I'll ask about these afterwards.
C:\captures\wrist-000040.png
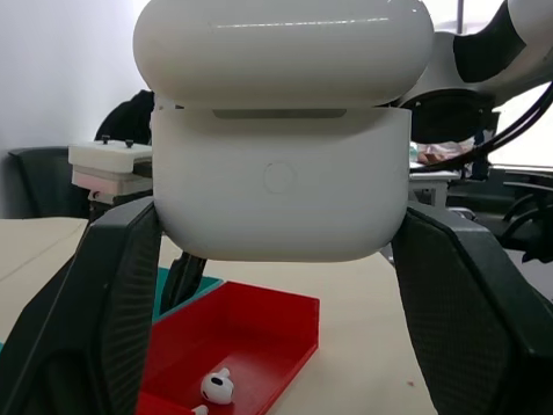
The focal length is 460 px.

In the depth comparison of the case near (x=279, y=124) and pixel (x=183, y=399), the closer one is the case near (x=279, y=124).
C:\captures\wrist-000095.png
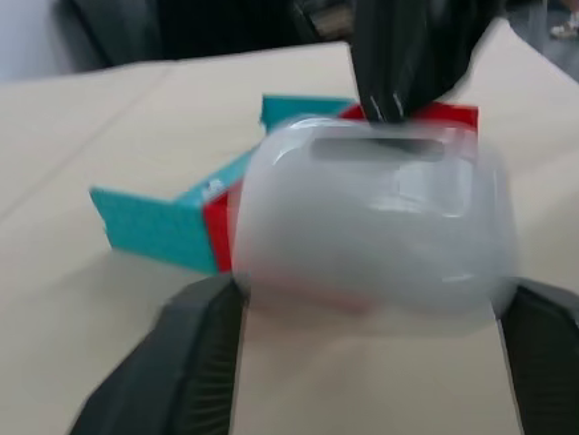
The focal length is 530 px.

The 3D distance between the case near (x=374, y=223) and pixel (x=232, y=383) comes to four centimetres.
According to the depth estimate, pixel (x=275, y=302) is ten centimetres from the camera.
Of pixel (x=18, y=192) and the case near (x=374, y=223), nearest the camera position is the case near (x=374, y=223).
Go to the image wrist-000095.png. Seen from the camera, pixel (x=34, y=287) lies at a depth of twenty-seven centimetres.
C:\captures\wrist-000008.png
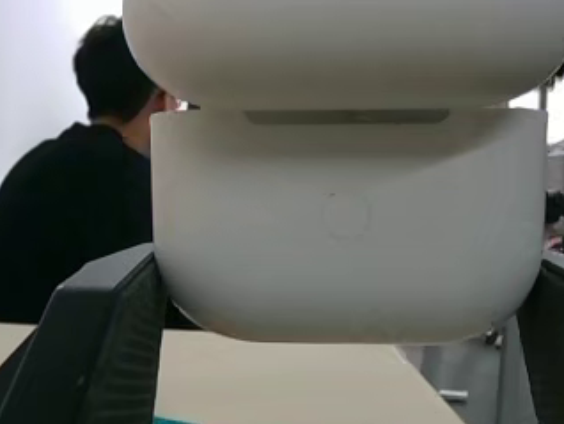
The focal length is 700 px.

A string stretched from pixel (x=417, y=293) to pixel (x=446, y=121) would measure two centimetres.
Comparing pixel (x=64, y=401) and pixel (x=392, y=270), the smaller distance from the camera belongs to pixel (x=64, y=401).
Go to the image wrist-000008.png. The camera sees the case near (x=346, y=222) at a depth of nine centimetres.
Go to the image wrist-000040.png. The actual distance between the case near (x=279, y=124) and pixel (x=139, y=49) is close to three centimetres.
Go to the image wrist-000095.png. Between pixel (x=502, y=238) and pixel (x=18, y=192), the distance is forty centimetres.
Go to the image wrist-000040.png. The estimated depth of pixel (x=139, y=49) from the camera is seven centimetres.
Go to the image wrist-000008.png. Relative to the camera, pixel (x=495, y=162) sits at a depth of nine centimetres.
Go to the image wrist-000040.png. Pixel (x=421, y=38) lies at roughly seven centimetres from the camera.
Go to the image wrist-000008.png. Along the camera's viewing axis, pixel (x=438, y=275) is nine centimetres out.
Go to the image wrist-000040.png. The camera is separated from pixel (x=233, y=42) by seven centimetres.
